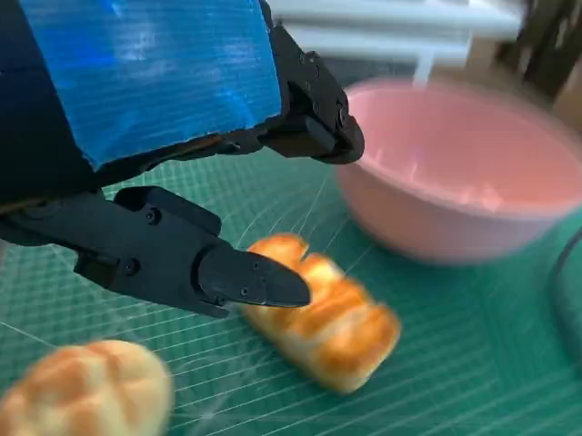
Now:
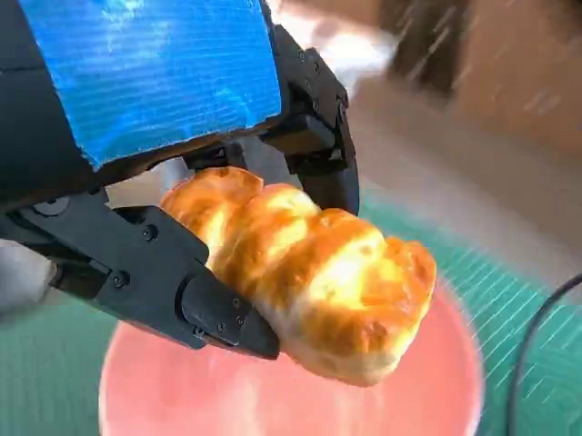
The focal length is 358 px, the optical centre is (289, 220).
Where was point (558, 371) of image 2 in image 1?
out of view
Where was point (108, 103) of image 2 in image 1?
on the gripper
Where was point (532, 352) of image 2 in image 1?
out of view
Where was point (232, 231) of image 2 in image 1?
out of view
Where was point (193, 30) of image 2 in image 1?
moved
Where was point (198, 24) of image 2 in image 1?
moved
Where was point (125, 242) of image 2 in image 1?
on the gripper
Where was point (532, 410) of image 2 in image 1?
out of view
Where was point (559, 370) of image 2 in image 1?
out of view
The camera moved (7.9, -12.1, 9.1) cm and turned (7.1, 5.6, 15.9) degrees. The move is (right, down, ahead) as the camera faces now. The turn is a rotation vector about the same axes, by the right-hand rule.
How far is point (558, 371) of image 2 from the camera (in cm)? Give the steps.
Same point in image 1: out of view, so can't triangulate
Estimated depth ≈ 26.5 cm
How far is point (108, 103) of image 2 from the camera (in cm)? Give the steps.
Same point in image 1: it moves with the camera, so can't triangulate
Estimated depth ≈ 5.5 cm
